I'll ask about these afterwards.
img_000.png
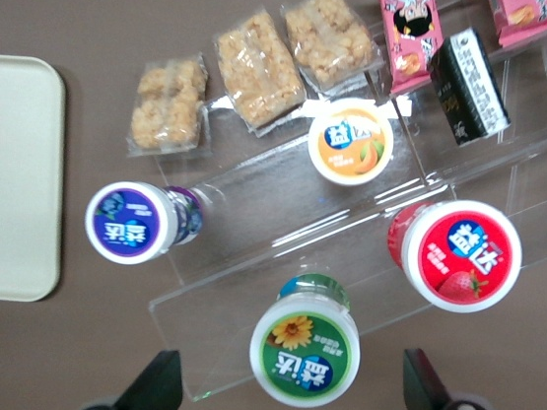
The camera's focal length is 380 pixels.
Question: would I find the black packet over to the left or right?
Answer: right

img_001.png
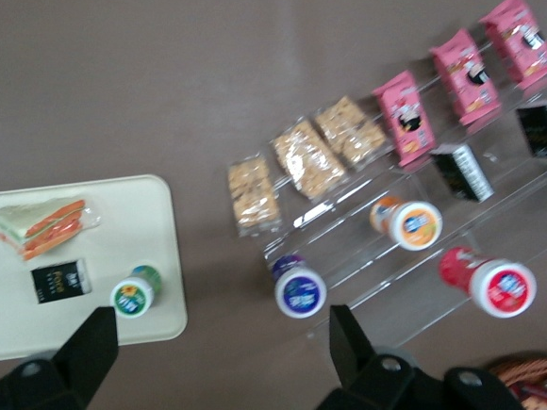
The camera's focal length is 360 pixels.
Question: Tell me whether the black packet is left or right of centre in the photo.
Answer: left

